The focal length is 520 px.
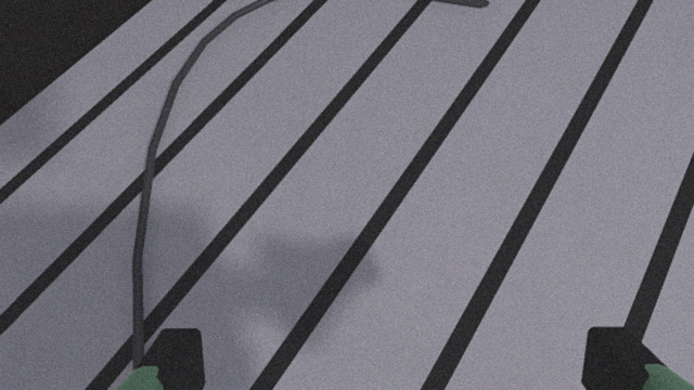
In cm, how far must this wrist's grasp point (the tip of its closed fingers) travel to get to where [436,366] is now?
8.1

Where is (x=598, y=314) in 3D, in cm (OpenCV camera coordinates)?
(9.3, 4.4, 19.1)

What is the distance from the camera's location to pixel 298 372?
187 millimetres

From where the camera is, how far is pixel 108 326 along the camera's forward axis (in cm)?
20.0

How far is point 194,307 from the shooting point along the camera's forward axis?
202mm

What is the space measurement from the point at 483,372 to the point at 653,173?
0.116m

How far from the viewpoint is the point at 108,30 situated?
2.237ft

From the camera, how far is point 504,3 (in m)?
0.281

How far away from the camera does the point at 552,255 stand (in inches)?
8.04

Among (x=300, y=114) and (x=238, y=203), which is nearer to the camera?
(x=238, y=203)

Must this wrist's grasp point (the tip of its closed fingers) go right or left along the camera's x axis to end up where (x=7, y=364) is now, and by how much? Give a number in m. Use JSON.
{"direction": "left", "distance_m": 0.139}

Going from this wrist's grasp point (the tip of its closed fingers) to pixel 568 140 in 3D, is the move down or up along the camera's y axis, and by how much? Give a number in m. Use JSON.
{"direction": "up", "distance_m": 0.060}

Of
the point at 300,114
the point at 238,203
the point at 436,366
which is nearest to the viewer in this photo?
the point at 436,366

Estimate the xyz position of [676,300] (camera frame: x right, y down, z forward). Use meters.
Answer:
(0.123, 0.039, 0.192)

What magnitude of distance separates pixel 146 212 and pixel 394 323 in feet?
0.379

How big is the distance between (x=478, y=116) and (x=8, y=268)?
21.7 centimetres

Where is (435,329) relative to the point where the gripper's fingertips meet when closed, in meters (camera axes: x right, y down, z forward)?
(0.023, 0.015, 0.080)

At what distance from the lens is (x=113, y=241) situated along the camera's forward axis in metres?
0.220

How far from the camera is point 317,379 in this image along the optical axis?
0.608 feet

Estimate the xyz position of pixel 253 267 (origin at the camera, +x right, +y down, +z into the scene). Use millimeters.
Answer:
(-38, 29, 210)

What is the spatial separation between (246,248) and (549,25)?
7.62 inches

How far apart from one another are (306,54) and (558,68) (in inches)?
5.02

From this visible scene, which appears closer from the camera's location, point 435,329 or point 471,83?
point 435,329

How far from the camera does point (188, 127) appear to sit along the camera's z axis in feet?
0.820

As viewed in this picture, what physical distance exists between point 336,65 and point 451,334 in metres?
0.146

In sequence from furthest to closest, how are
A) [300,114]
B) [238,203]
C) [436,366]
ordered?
1. [300,114]
2. [238,203]
3. [436,366]
